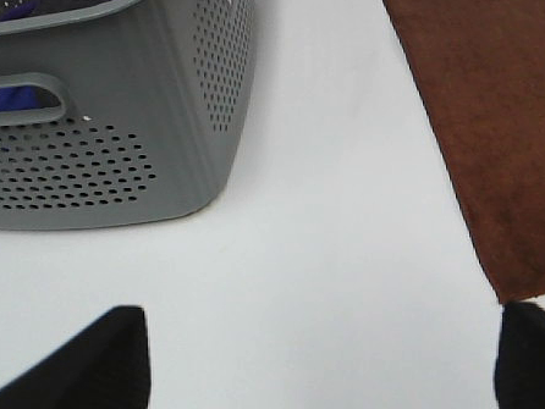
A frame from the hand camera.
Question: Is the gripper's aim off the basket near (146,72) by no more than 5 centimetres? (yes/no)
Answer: no

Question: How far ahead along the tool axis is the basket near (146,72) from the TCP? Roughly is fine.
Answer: approx. 26 centimetres

